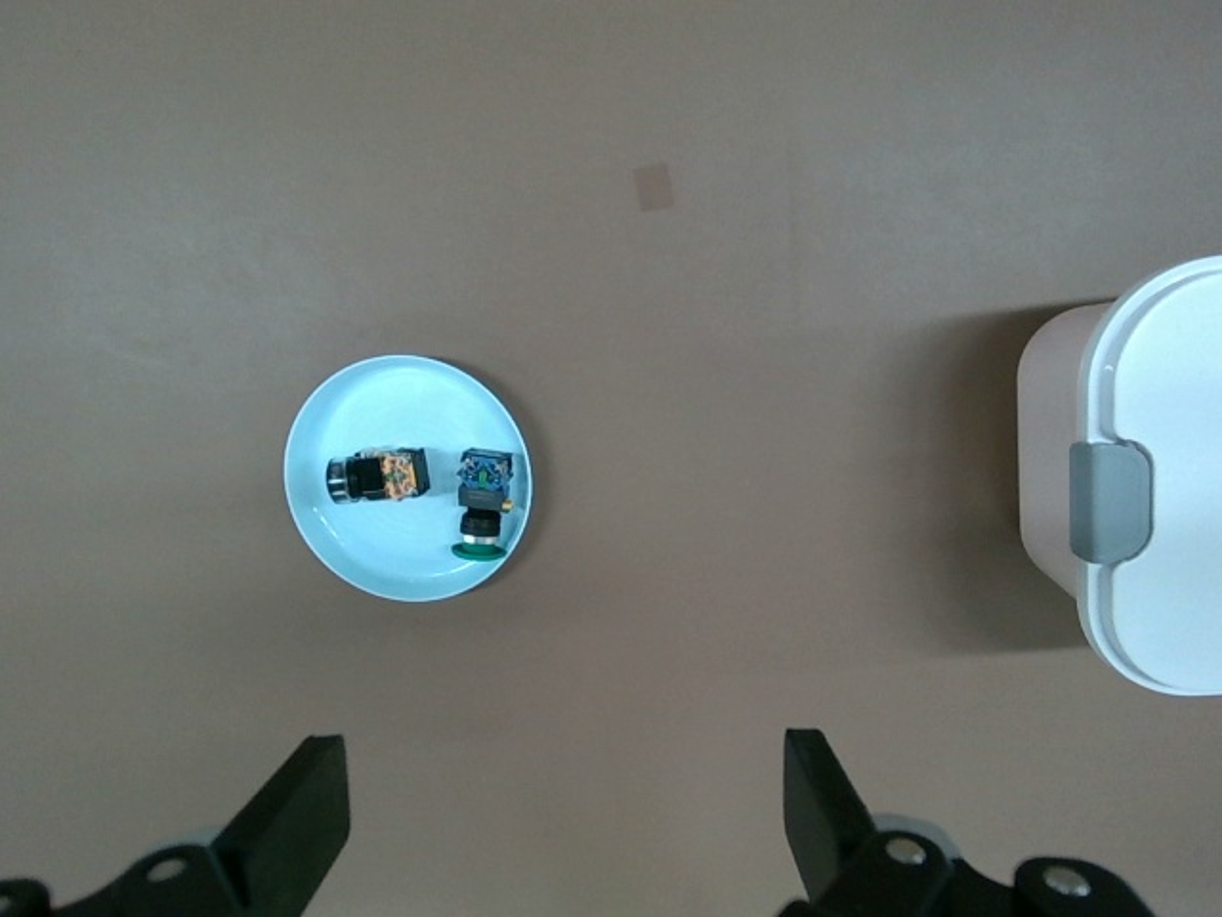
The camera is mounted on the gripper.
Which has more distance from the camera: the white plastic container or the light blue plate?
the light blue plate
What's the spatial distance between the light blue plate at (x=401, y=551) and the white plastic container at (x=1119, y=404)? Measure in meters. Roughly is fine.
0.47 metres
